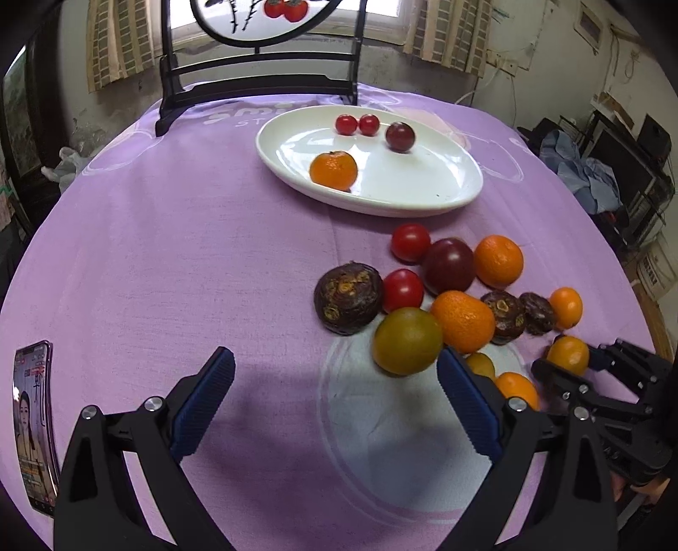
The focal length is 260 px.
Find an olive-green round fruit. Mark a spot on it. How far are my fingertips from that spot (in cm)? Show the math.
Where the fingertips would meet: pixel (334, 346), depth ≈ 13.1 cm
Olive-green round fruit: pixel (408, 339), depth ≈ 12.7 cm
Forward = object depth − fingertip depth = 12.7 − 13.1 = -0.4 cm
Right of the fingertips ≈ 3.8 cm
Down from the fingertips ≈ -0.4 cm
Total distance = √(forward² + right² + down²) = √((-0.4)² + 3.8² + (-0.4)²) = 3.8 cm
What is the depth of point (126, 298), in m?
0.153
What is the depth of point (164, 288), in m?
0.163
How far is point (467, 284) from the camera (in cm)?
16.5
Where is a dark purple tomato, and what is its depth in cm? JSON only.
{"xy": [448, 268], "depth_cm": 16.1}
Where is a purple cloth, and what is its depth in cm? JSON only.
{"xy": [175, 249], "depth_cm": 18.4}
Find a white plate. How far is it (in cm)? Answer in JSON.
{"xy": [434, 179], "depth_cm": 27.1}
